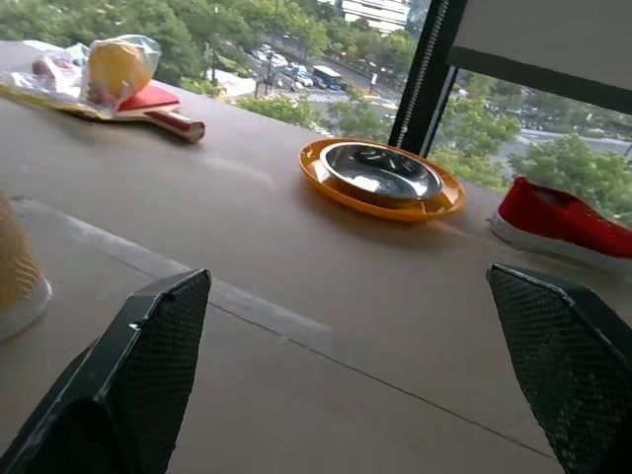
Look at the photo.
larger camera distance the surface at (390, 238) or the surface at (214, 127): surface at (214, 127)
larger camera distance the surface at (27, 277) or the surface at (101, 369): surface at (27, 277)
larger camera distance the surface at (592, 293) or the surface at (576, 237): surface at (576, 237)
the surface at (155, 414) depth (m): 0.069
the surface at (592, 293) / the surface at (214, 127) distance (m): 0.497
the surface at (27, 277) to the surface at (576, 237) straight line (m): 0.445
